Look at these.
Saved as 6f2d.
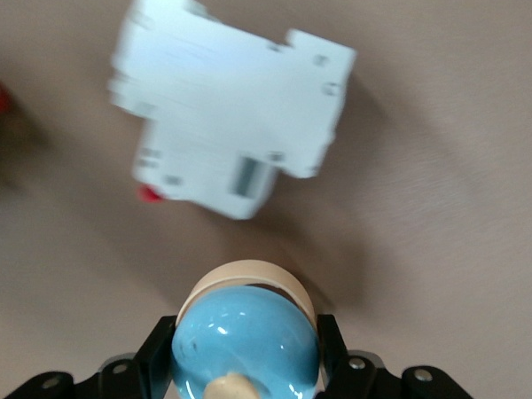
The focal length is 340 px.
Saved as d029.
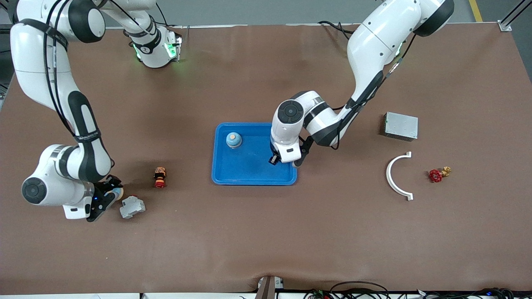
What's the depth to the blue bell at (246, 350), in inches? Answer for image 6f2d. 4.4
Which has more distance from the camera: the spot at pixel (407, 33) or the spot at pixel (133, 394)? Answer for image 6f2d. spot at pixel (407, 33)
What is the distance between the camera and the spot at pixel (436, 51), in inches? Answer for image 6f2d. 5.2
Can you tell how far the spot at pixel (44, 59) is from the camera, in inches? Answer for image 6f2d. 6.3
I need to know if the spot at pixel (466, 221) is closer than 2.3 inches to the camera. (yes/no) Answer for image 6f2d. no
